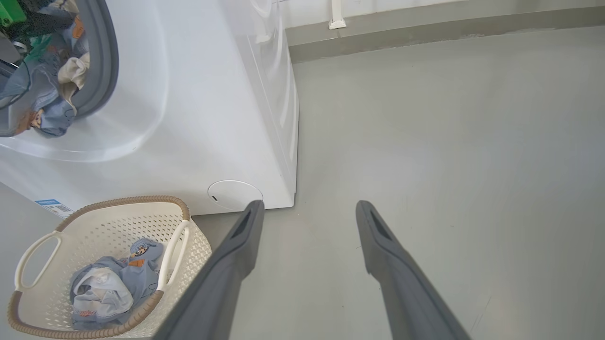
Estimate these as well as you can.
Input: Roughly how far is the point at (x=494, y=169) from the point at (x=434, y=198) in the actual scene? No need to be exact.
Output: About 0.15 m.
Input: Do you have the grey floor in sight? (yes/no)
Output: Yes.
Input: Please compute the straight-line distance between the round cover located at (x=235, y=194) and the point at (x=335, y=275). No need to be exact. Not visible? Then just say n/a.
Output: About 0.23 m.
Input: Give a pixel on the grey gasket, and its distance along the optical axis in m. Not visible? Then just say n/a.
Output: (x=102, y=57), 0.26 m
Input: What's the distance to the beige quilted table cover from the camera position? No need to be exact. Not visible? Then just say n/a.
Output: n/a
